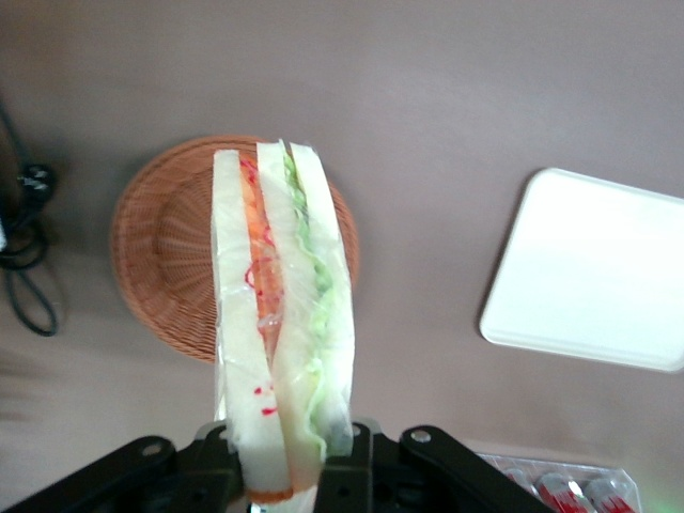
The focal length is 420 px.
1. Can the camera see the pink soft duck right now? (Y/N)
N
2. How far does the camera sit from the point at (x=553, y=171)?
21.9 inches
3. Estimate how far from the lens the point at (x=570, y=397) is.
27.0 inches
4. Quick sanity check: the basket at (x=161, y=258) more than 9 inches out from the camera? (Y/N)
Y
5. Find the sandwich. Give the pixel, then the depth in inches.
(x=283, y=322), 5.2 inches
